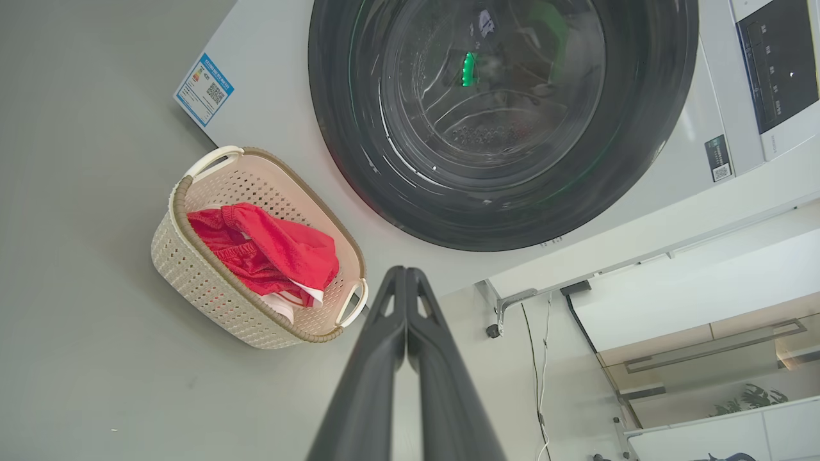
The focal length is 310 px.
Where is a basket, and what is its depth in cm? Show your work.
Position in the image: (252, 178)
Endpoints: (203, 313), (318, 198)
Span in pixels = √((318 - 203)² + (313 - 198)²) = 163 px
True span ≈ 23.6 cm
Depth = focal length · true span / span in pixels = 310 · 23.6 / 163 = 44.9 cm
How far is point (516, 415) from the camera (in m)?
1.103
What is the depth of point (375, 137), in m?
0.463
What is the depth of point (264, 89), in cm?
48.5
